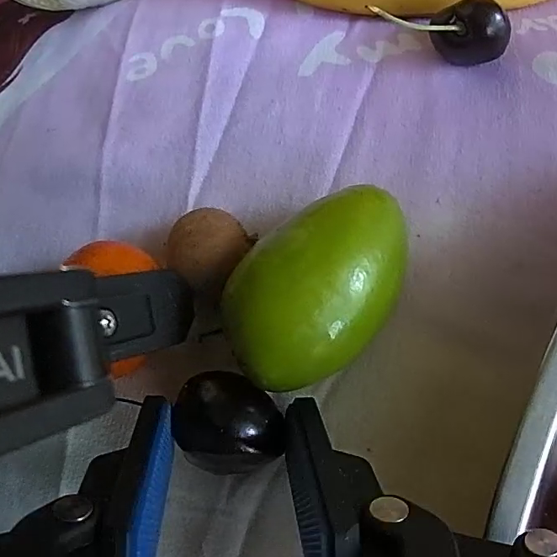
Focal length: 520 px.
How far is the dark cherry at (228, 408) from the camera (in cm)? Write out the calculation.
Actual size ~ 2.4 cm
Edge pixels: (228, 372), (228, 474)
Size in the image = 474 - 372 = 102 px
Distance from the camera = focal length * actual size / size in the image = 520 * 2.4 / 102 = 12.2 cm
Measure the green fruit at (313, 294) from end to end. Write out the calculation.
Actual size ~ 5.0 cm
Edge pixels: (234, 350), (407, 230)
Size in the image = sqrt((407 - 234)**2 + (350 - 230)**2) = 211 px
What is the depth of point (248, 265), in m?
0.117
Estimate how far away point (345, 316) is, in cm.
10.9
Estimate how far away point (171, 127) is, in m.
0.168
